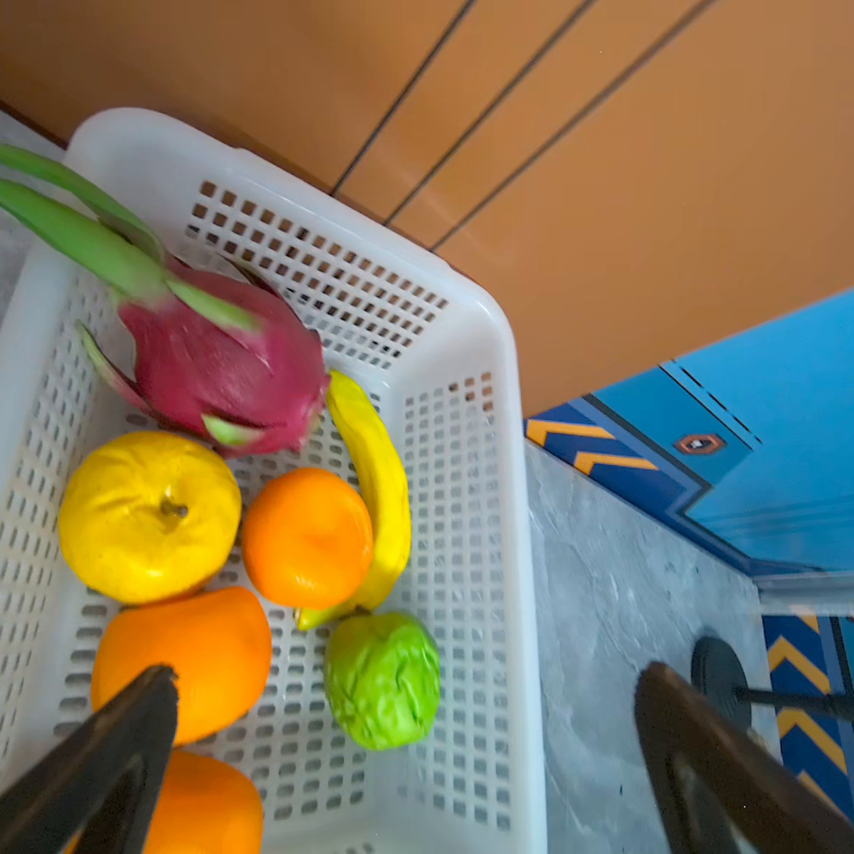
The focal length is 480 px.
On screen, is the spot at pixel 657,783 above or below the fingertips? below
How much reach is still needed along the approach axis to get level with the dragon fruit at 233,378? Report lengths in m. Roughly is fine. 0.15
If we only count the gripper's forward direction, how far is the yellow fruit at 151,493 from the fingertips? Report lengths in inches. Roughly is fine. 4
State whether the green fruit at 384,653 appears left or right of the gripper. left
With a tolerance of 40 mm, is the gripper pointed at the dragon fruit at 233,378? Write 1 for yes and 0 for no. 0
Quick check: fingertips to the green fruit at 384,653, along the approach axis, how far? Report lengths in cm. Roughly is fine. 11
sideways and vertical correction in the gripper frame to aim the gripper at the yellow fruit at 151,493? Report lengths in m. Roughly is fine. 0.11 left, 0.03 down
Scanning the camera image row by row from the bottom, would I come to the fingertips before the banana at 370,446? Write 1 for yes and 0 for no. 1
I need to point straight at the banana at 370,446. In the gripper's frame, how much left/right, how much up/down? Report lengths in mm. 27 left, 74 down
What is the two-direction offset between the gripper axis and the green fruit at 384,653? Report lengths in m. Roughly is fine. 0.01 left, 0.13 down
